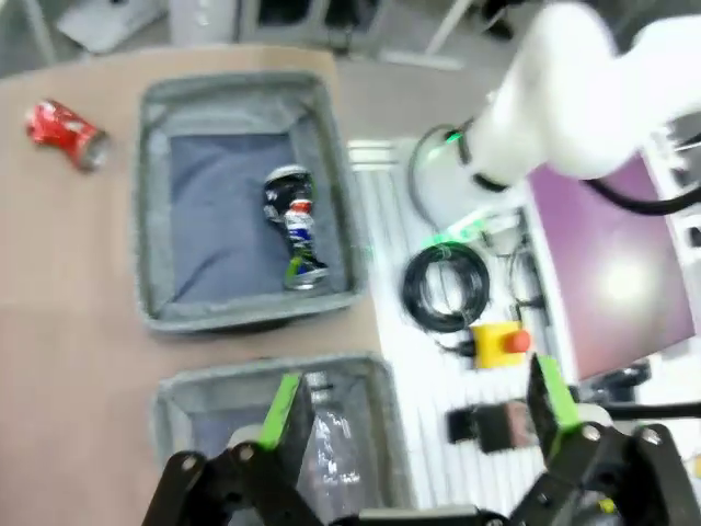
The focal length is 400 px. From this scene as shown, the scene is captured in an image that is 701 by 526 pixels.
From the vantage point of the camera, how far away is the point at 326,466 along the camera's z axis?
0.332m

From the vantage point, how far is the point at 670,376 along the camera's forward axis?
0.637 meters

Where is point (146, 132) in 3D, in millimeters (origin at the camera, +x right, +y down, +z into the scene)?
(-236, -158, 398)

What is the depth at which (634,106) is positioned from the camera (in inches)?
12.02

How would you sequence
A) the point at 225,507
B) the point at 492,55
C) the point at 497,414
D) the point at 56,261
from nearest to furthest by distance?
1. the point at 225,507
2. the point at 56,261
3. the point at 497,414
4. the point at 492,55

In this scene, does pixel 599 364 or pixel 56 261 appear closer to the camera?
pixel 56 261

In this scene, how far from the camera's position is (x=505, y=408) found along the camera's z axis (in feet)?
1.725

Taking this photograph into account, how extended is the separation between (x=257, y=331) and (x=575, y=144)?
39.5cm

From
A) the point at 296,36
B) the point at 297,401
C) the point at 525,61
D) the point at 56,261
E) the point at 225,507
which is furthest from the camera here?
the point at 296,36

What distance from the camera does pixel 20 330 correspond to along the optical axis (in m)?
0.331

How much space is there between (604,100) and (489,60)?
1.899m

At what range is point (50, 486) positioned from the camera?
0.293m

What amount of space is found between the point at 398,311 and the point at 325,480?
1.087ft

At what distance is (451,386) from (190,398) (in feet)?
1.381

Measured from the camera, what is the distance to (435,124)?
163.2cm

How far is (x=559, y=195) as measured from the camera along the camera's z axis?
27.24 inches

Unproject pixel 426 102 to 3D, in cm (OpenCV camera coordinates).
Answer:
(34.1, -74.8, 166.1)

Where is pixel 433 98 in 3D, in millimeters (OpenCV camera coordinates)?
(377, -780, 1679)

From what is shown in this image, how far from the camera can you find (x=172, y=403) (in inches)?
13.39

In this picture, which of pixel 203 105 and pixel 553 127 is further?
pixel 203 105

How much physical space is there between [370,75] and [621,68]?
4.889ft

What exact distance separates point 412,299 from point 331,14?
1486mm

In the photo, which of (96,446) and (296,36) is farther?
(296,36)
